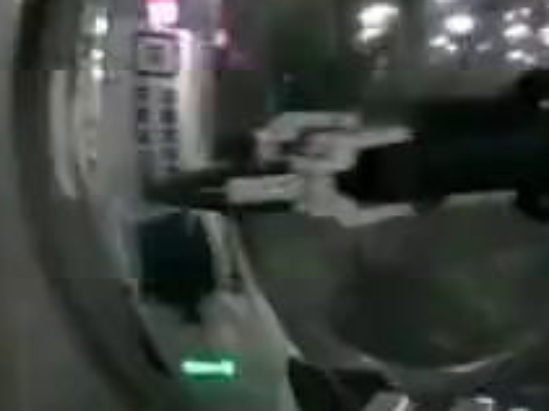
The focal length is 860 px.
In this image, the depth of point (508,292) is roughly 567 millimetres.
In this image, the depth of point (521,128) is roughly 382 millimetres.
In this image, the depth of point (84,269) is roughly 546 millimetres.
